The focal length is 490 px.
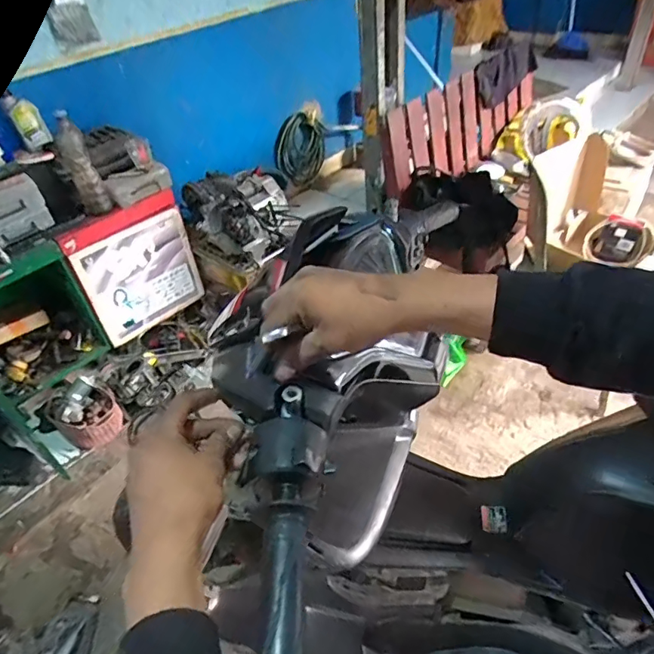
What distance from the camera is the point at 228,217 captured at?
1596 millimetres

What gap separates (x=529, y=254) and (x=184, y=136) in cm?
142.9

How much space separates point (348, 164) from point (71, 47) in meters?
1.444

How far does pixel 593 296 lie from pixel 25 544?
168.7 centimetres

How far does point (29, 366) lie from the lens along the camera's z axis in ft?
5.316

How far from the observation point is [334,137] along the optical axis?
2481mm

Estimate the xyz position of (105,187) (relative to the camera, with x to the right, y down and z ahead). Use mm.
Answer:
(-656, -412, 1451)

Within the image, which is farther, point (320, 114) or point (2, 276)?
point (320, 114)

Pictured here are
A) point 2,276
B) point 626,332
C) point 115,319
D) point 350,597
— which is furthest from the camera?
point 115,319

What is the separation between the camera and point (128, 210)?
1.515m

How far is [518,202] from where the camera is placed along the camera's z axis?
6.069 feet

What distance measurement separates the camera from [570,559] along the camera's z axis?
0.704 meters

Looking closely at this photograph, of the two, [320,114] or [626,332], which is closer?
[626,332]

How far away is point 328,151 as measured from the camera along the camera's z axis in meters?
2.552

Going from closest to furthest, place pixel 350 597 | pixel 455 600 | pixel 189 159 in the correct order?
pixel 350 597 → pixel 455 600 → pixel 189 159

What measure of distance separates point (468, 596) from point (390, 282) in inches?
28.26

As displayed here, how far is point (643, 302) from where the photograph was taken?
318 mm

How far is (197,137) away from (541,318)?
6.637 ft

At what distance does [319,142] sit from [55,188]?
1.271m

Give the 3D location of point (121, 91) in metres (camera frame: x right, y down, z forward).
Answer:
(-0.750, -0.857, 1.785)

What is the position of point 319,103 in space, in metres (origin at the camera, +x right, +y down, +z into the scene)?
(-0.034, -1.048, 2.294)

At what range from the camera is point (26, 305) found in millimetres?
1653

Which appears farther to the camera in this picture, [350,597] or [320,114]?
[320,114]
